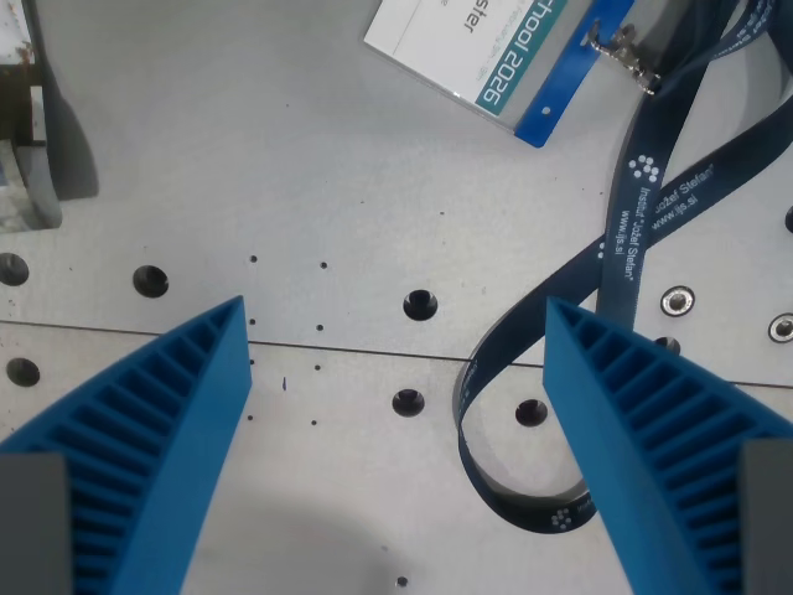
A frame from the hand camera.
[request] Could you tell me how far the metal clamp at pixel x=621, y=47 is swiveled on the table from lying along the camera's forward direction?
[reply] Roughly 53°
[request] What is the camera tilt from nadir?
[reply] Roughly 24°
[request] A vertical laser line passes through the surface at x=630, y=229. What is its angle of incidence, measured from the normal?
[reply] Roughly 7°
